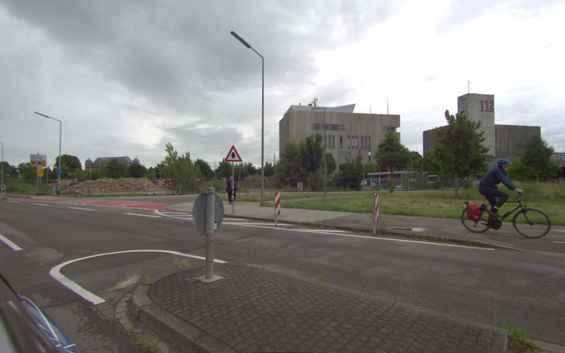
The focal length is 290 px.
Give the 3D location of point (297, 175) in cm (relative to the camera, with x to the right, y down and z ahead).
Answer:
(301, 4, 4625)

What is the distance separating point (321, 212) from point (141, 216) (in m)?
9.30

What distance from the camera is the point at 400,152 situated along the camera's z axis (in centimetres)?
3373

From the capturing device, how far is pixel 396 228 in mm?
7961

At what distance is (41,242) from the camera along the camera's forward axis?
824cm

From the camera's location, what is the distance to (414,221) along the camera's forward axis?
10.9 metres

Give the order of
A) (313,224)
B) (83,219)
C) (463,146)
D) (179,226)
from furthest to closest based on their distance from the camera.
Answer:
(463,146) > (83,219) > (179,226) > (313,224)

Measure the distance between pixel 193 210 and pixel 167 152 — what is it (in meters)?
19.7

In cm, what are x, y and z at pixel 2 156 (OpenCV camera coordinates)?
(-4752, -312, 5061)

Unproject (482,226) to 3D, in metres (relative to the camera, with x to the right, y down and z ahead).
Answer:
(5.32, 1.29, 7.63)

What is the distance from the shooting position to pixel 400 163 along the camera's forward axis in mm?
33385

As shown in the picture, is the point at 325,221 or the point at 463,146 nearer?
the point at 325,221

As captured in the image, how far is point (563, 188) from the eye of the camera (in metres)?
29.4

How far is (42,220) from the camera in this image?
13.8 metres

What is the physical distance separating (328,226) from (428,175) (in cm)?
4524

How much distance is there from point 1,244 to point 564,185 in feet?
147

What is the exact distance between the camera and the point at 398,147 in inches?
1341

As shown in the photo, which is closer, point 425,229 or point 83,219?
point 425,229

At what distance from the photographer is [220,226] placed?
11.5m

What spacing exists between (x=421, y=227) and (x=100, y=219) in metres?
13.7

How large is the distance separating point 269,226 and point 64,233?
22.8 feet

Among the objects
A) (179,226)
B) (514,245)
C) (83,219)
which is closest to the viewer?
(514,245)
